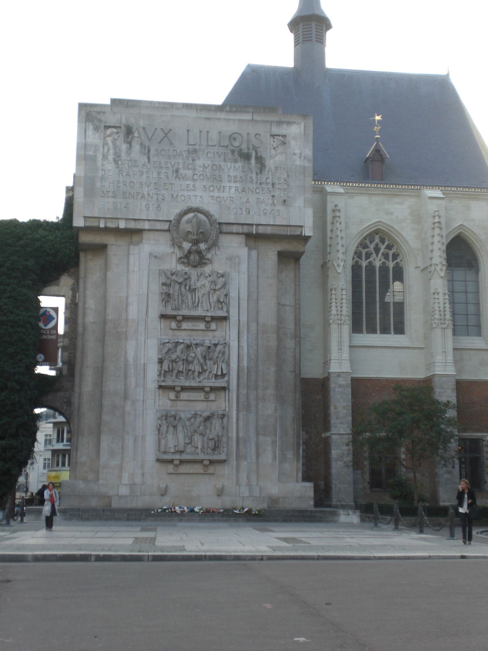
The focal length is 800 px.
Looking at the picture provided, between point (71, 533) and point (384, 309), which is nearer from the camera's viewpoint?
point (71, 533)

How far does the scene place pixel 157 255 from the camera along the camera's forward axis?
1180 inches

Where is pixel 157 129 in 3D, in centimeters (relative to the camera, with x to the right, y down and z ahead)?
(-333, -753, 3089)

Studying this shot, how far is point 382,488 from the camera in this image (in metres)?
35.9

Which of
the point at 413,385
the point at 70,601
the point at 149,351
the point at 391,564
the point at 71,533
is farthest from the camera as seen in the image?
the point at 413,385

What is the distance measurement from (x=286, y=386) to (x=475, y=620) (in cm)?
2215

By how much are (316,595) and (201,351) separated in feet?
63.7

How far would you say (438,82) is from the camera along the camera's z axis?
4419 cm

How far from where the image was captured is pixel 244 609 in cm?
915

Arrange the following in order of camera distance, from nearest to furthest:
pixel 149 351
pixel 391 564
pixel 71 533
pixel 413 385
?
1. pixel 391 564
2. pixel 71 533
3. pixel 149 351
4. pixel 413 385

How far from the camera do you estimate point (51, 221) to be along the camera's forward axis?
32875mm

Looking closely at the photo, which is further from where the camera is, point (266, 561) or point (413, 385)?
point (413, 385)

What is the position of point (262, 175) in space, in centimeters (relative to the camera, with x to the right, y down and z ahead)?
(72, -582, 3123)

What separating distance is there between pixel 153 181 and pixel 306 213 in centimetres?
599

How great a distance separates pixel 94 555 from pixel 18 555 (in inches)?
54.2

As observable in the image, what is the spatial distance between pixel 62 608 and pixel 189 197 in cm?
2289

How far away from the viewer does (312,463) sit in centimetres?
3594

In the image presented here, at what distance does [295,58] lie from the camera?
44625mm

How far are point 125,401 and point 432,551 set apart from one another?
15.0 meters

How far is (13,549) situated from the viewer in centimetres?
1556

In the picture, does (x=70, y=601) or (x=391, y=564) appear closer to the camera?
(x=70, y=601)

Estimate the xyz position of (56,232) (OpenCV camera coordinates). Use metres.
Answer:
(-7.60, -3.78, 32.47)

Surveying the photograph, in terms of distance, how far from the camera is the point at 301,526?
2603 centimetres
